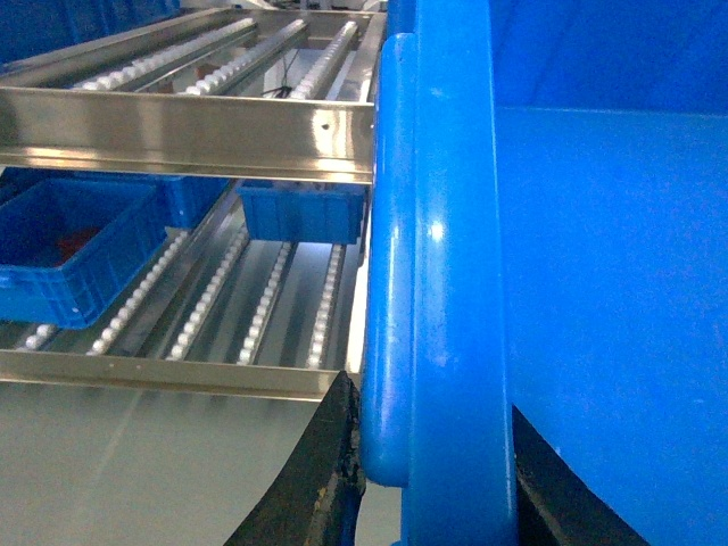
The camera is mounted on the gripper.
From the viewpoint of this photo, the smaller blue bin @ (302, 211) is 1234 mm away.
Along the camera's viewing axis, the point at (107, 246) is 1079 mm out.
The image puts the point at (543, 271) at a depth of 245 mm.
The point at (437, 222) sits 78 mm from the camera.
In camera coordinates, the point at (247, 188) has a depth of 1217 mm.
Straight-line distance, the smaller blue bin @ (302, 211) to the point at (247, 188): 155 mm.
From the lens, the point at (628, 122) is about 275 mm away.
